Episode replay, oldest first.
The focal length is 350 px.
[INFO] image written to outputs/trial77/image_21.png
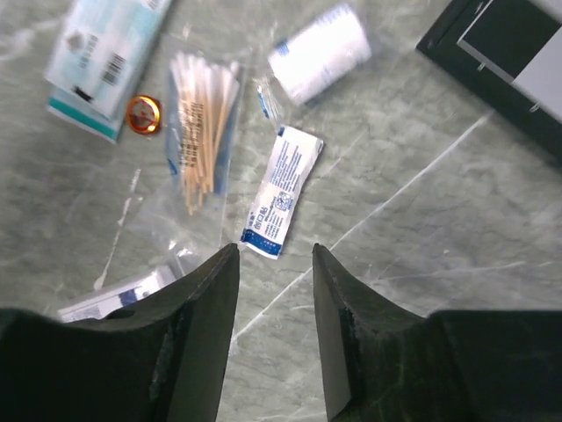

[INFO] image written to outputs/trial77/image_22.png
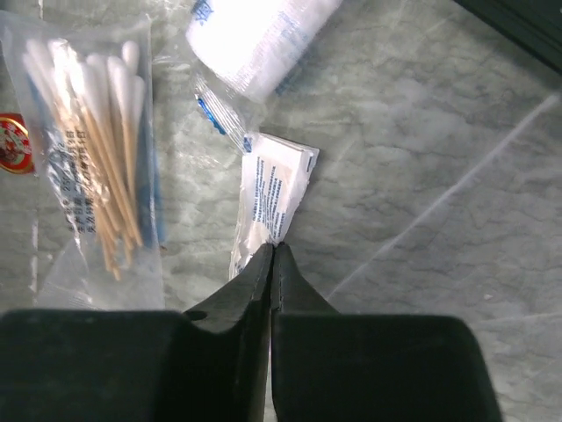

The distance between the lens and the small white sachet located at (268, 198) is 5.4 inches.
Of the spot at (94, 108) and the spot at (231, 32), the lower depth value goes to the spot at (231, 32).
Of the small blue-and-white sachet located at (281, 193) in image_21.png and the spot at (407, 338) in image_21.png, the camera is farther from the small blue-and-white sachet located at (281, 193) in image_21.png.
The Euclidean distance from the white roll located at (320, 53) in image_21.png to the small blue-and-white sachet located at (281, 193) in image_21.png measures 3.3 inches.
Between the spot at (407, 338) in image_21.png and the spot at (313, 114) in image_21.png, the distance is 7.6 inches.
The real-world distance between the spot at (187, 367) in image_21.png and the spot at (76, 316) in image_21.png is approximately 8.6 inches.
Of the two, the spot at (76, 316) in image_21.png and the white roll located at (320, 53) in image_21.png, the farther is the spot at (76, 316) in image_21.png.
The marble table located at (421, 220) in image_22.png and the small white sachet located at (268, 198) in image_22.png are 2.5 inches apart.
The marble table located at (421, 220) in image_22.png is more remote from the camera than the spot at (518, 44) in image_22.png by 1.5 inches.
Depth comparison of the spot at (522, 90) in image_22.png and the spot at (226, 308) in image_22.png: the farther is the spot at (522, 90) in image_22.png.
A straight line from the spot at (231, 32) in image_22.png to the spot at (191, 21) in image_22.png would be 0.5 inches long.
